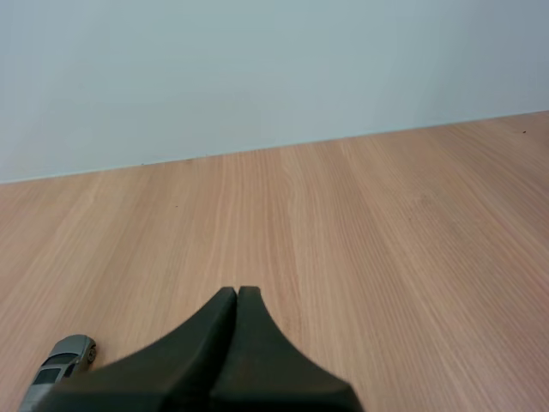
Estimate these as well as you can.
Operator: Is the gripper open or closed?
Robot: The gripper looks closed, with its fingertips together.
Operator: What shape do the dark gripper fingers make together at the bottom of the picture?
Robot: Together they make a roughly triangular shape that narrows toward the top.
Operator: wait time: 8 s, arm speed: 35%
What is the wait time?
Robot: 8 s
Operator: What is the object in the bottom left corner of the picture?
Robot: A small grey toy car
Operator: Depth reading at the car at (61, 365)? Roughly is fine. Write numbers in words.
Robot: Eight inches
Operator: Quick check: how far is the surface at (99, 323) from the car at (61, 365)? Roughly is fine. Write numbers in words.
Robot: Two inches
